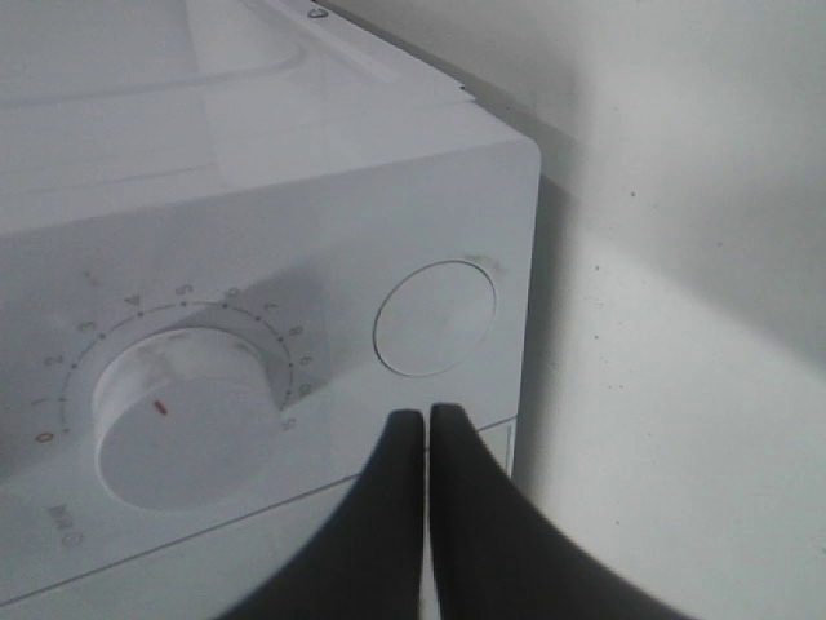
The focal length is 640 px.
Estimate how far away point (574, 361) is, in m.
0.194
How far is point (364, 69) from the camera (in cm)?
20.9
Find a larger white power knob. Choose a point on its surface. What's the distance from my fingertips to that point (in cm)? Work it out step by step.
Where the fingertips would meet: at (441, 504), depth ~ 11.6 cm
Larger white power knob: at (185, 412), depth ~ 12.9 cm
Ahead = object depth - fingertip depth = 12.9 - 11.6 = 1.3 cm
Right of the fingertips ~ -5.0 cm
Down from the fingertips ~ -1.4 cm
Total distance = sqrt(ahead**2 + right**2 + down**2) = sqrt(1.3**2 + (-5.0)**2 + (-1.4)**2) = 5.4 cm
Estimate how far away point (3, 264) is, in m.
0.118
